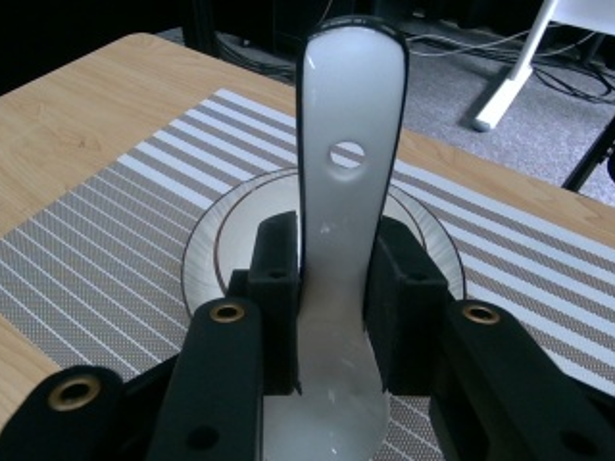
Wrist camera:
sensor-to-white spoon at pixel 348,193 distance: 3.4 inches
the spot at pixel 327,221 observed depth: 3.5 inches
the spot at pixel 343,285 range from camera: 3.7 inches
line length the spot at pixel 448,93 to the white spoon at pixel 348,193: 67.5 inches
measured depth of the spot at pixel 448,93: 64.2 inches
